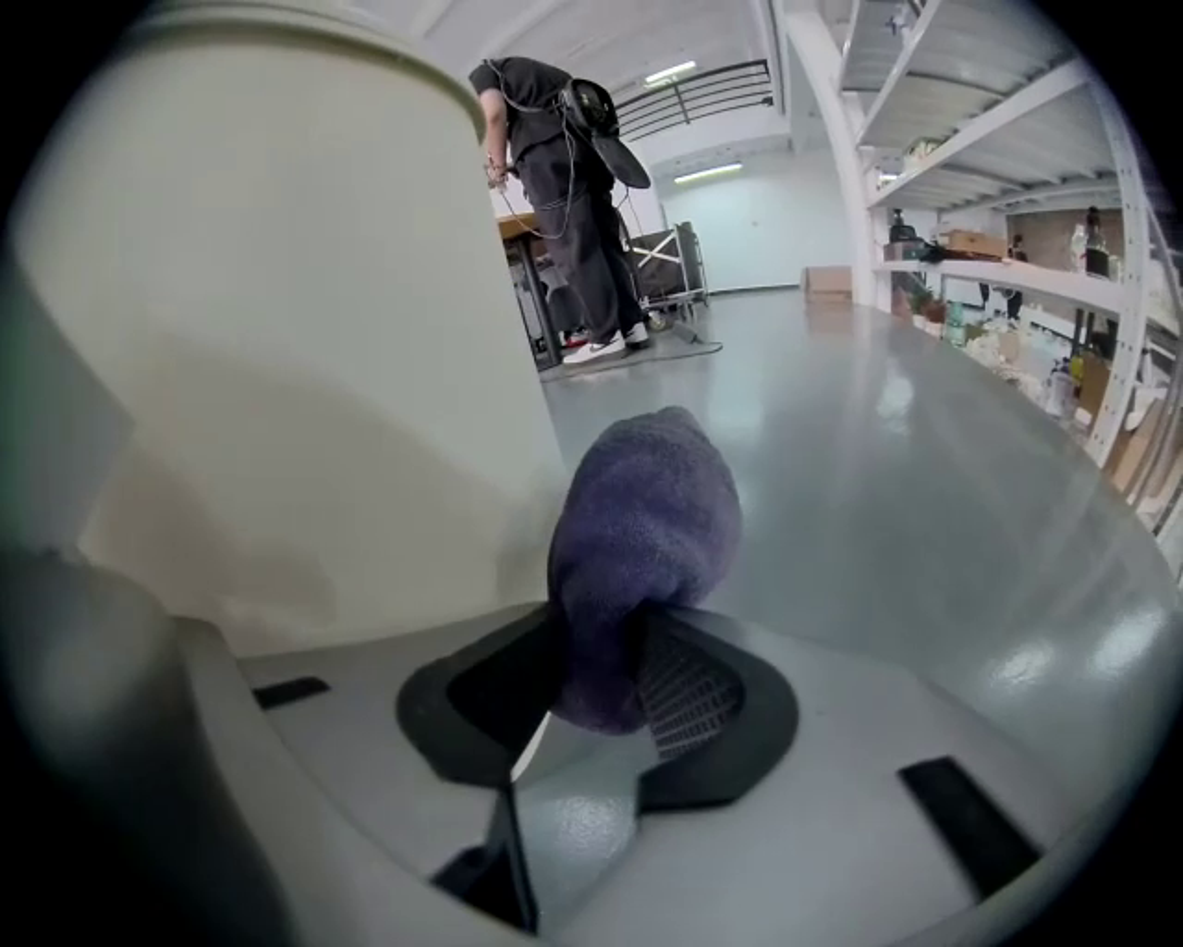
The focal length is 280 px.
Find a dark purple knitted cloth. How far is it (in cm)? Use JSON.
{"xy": [651, 520], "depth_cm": 7.4}
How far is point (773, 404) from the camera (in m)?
0.495
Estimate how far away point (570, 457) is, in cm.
51.6
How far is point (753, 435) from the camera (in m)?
0.419
